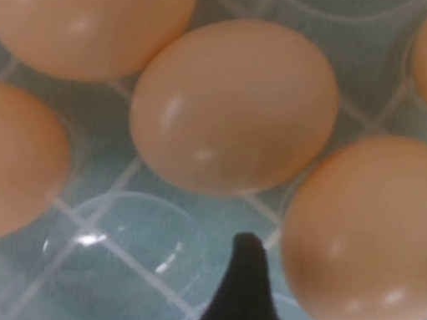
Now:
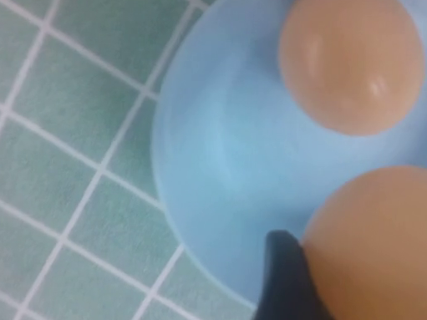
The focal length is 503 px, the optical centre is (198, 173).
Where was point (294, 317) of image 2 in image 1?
on the gripper
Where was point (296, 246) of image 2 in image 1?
on the gripper
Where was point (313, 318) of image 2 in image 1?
on the gripper
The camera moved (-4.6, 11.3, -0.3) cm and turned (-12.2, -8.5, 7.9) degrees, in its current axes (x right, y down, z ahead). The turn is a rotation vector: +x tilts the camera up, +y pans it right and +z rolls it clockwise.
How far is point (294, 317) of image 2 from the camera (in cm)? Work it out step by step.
In image 1: it moves with the camera, so can't triangulate
Depth ~ 7.8 cm
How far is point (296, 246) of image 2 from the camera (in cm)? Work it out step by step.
In image 1: it moves with the camera, so can't triangulate
Depth ~ 10.6 cm
